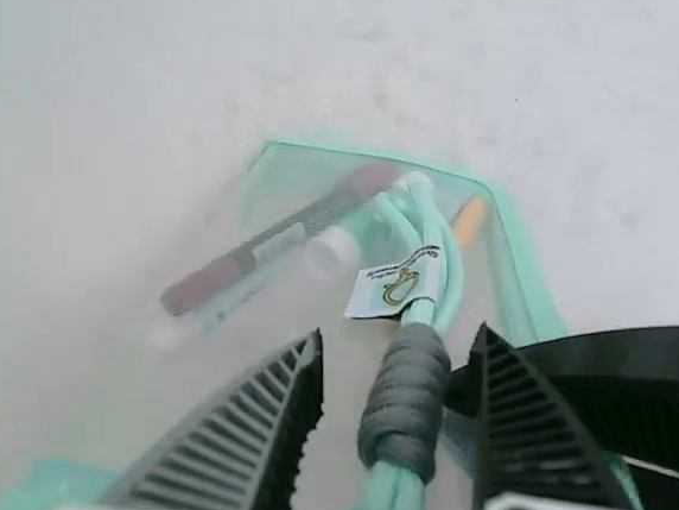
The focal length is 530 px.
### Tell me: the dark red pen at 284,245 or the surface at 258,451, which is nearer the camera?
The surface at 258,451

